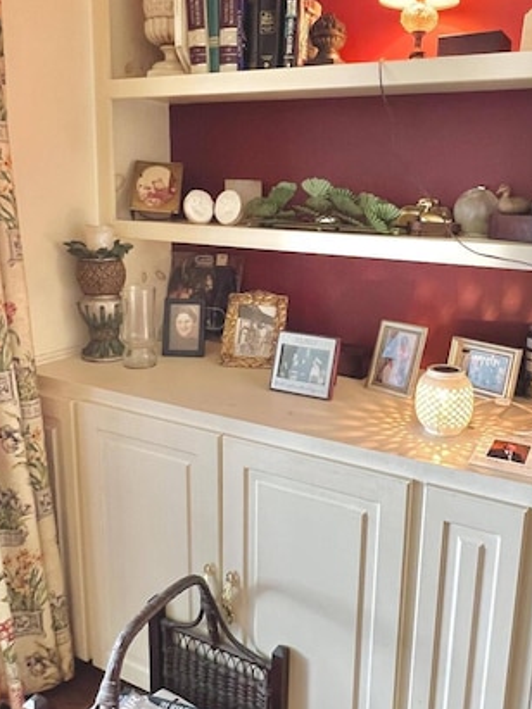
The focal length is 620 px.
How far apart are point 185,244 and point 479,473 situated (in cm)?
120

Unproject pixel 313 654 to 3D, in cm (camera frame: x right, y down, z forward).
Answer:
(11, 64, 139)

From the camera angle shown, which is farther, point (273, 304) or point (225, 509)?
point (273, 304)

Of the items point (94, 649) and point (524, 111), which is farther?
point (94, 649)

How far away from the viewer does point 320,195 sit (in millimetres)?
1483

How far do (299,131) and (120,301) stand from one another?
2.24ft

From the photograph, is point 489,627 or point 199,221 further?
point 199,221

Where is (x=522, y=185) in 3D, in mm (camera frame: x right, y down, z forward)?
(622, -412, 1425)

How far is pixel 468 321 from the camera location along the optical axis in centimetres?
155

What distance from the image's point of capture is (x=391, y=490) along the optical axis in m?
1.19

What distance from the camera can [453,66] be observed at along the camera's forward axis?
3.96 ft

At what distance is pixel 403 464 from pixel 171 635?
78 centimetres

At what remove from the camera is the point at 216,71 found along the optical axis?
155 cm

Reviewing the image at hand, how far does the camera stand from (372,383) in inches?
61.4

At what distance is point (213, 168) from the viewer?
1.88m

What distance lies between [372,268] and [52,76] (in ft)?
3.17

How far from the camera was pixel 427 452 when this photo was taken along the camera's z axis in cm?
118

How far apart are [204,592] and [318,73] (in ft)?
3.92

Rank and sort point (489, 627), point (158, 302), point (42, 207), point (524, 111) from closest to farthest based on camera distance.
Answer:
point (489, 627)
point (524, 111)
point (42, 207)
point (158, 302)

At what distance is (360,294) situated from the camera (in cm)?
169

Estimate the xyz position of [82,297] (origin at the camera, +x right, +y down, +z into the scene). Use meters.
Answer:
(-0.50, -0.17, 1.80)

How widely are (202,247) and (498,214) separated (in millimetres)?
966

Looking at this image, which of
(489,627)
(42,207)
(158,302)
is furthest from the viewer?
(158,302)
